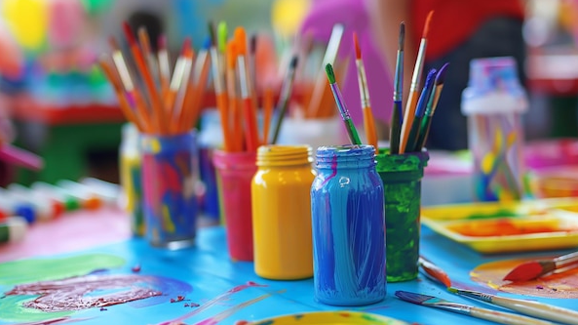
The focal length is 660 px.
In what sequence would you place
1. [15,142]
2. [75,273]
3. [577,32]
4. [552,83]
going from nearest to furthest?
[75,273] → [15,142] → [552,83] → [577,32]

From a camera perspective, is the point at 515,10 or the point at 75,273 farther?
the point at 515,10

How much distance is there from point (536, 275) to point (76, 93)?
257 cm

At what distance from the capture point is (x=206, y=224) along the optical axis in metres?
1.16

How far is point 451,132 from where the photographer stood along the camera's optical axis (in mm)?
1754

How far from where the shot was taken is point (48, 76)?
296 cm

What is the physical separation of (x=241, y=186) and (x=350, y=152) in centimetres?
27

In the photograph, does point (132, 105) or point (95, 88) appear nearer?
point (132, 105)

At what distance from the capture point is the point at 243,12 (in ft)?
13.1

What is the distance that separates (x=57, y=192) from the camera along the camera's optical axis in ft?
4.77

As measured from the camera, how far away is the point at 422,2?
1639mm

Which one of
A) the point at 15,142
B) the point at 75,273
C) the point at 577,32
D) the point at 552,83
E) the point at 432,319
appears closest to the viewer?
the point at 432,319

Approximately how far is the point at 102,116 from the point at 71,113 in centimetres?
12

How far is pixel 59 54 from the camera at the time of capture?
3107 millimetres

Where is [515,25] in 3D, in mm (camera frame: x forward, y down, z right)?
(1719, -357, 591)

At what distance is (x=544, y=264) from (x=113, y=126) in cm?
223

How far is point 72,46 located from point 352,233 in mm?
2867

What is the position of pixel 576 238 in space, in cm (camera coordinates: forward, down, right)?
(82, 10, 36)

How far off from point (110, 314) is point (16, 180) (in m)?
1.91

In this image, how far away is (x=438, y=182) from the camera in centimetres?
115

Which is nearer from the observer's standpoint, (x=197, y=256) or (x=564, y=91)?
(x=197, y=256)

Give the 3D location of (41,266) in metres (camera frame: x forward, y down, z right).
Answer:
(0.90, 0.14, -0.34)

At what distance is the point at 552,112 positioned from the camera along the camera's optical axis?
144 inches
